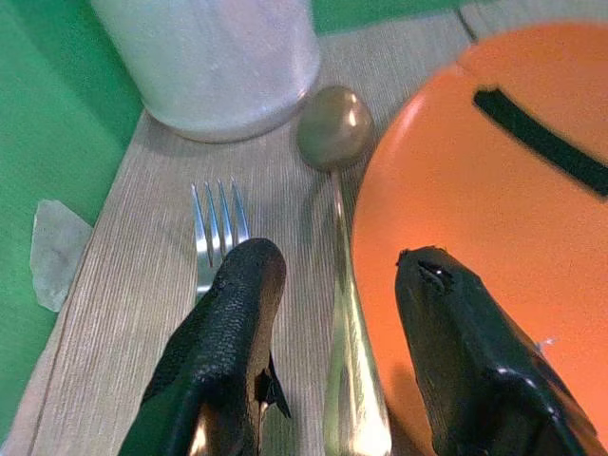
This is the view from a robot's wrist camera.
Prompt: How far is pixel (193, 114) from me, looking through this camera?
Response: Somewhere near 0.211 meters.

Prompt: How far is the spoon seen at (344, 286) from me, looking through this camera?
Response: Somewhere near 0.163 meters.

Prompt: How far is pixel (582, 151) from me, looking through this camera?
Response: Somewhere near 0.187 meters.

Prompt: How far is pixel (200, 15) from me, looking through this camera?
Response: Somewhere near 0.171 meters.

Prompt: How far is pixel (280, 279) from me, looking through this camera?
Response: Somewhere near 0.096 meters.

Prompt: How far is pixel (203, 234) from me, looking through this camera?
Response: Somewhere near 0.204 meters.

